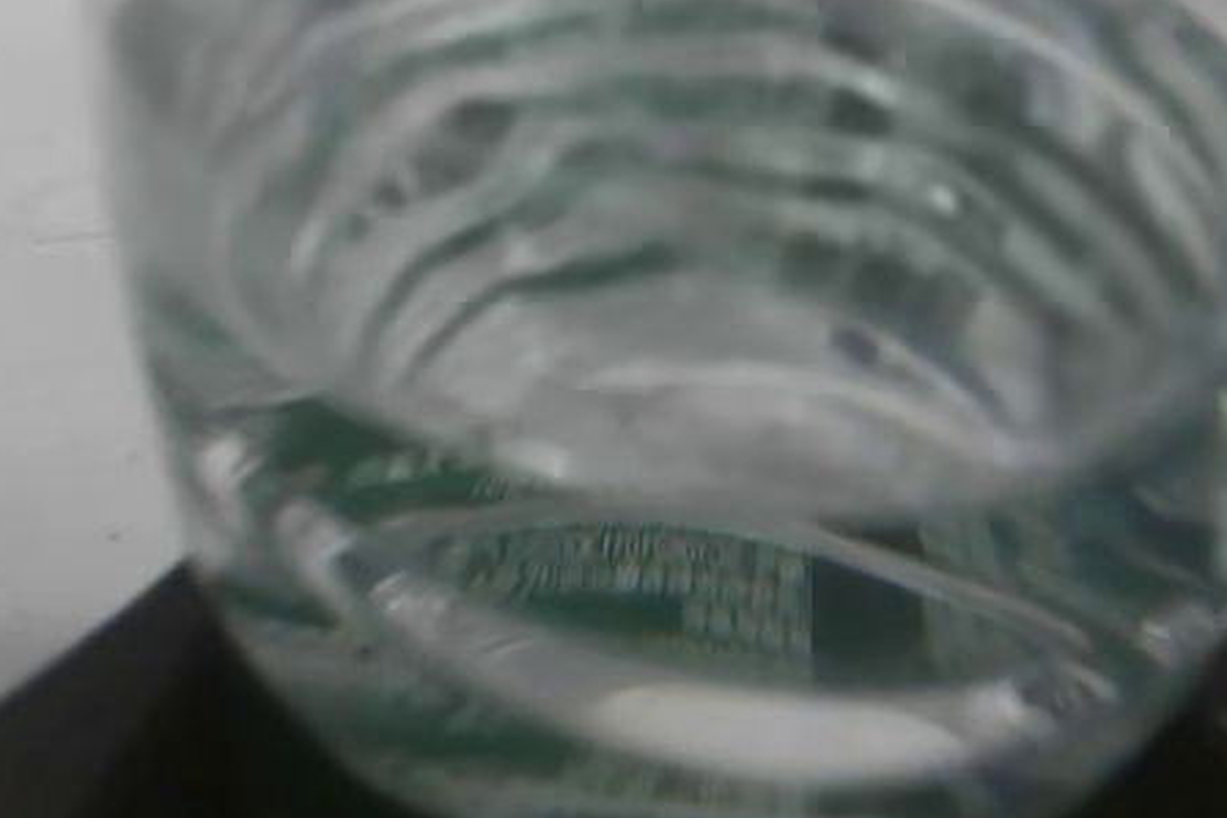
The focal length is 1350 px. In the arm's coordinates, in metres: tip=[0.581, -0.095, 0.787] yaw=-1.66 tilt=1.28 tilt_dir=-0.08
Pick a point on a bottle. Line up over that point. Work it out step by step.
Bottle: pixel (753, 341)
Going straight down, the gripper lands at: (663, 770)
Gap right in the image ≈ 0.013 m
Gap up in the image ≈ 0.066 m
Image right, in the arm's axes = (cos(yaw), sin(yaw)) = (cos(-1.66), sin(-1.66)) = (-0.089, -0.996)
Image up, in the arm's axes = (-sin(yaw), cos(yaw)) = (0.996, -0.089)
Move = gap right × image right + gap up × image up = 0.013 × (-0.089, -0.996) + 0.066 × (0.996, -0.089) = (0.065, -0.019) m
New position = tip + move = (0.581, -0.095) + (0.065, -0.019) = (0.646, -0.114) m
Length of the move = √(0.065² + (-0.019)²) = 0.068 m
Already lined up (within 0.02 m)? 0.068 ≥ 0.02, so no
